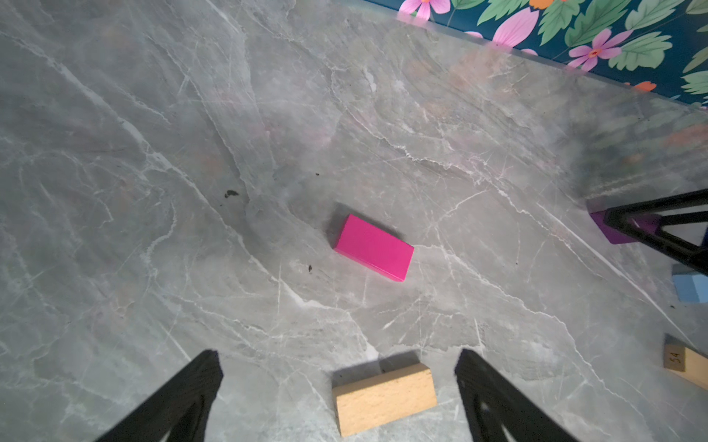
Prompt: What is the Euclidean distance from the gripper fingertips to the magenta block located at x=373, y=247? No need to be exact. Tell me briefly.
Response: About 11 cm from the magenta block located at x=373, y=247.

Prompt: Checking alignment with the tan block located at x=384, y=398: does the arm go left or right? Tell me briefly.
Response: Right, that's it.

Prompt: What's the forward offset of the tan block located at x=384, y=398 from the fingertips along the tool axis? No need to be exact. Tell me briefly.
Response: That'd be 4 cm.

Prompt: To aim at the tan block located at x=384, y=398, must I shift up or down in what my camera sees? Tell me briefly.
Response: Nudge it down.

